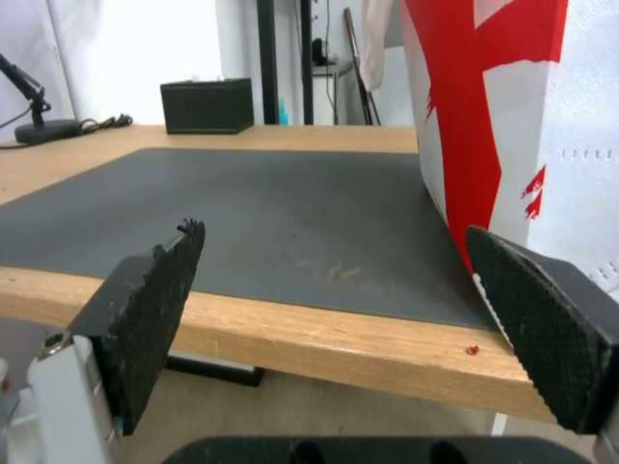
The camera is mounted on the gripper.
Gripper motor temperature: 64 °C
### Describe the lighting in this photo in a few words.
Bright, with a washed-out background

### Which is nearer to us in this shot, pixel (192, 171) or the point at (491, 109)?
The point at (491, 109).

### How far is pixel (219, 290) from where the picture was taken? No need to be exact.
Around 11 inches.

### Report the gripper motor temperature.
The gripper motor temperature is 64 °C.

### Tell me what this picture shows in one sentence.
Two dark gripper fingers are at the edge of a wooden table with a dark grey mat, with a red and white object on the right and a black box-shaped item at the back.

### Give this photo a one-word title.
Workbench

